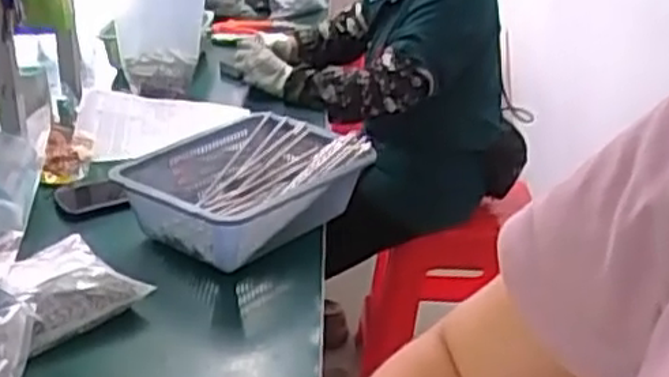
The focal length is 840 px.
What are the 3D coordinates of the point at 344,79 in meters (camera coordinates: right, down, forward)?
(0.011, -0.180, 1.461)

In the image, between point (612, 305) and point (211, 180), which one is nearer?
point (612, 305)

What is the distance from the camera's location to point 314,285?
3.334 feet

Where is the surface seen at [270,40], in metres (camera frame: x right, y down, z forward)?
(-0.120, -0.262, 1.538)

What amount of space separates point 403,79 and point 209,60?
15.46 inches

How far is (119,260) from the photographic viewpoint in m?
0.990

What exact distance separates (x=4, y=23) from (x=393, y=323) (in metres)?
1.115

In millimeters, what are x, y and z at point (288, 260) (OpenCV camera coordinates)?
(-59, 89, 1026)

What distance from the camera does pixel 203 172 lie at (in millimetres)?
1152

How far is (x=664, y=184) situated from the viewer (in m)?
0.279

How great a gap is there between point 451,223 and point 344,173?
625 millimetres

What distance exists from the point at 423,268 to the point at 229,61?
560mm

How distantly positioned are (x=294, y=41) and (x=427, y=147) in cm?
30.8

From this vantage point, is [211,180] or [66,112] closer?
[211,180]

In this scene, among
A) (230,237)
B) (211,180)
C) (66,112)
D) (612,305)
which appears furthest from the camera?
(66,112)

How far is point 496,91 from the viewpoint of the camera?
152.8 centimetres

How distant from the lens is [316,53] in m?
1.626

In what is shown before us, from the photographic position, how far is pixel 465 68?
143.6cm

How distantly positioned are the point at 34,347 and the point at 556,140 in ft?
4.041

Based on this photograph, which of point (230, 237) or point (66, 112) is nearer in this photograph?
point (230, 237)

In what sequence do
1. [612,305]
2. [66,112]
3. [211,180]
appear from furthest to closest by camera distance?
[66,112]
[211,180]
[612,305]

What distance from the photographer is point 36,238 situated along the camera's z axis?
1.021m

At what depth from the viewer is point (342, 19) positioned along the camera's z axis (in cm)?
160.5
